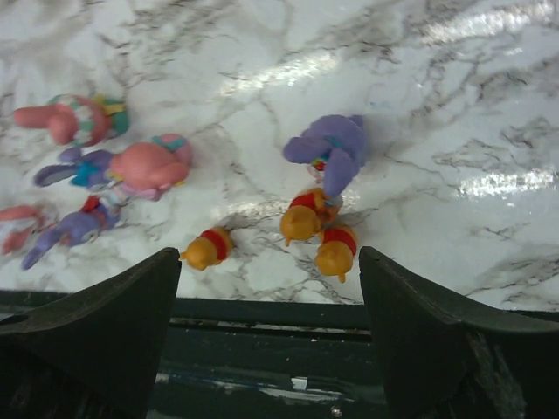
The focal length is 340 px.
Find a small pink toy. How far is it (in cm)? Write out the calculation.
Position in the image: (79, 121)
Edges: (70, 143), (71, 94)
Apparent size = sqrt((71 - 70)^2 + (143 - 94)^2) = 49 px
Real size ≈ 3.7 cm
Distance from the camera = focal length * real size / apparent size = 340 * 3.7 / 49 = 25.7 cm
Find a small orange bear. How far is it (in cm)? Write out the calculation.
Position in the image: (210, 248)
Edges: (190, 265), (228, 234)
Apparent size = sqrt((228 - 190)^2 + (265 - 234)^2) = 49 px
Real size ≈ 4.2 cm
Distance from the camera = focal length * real size / apparent size = 340 * 4.2 / 49 = 29.1 cm
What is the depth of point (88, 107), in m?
0.259
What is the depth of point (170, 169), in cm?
24.9
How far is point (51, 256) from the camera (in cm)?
39.3
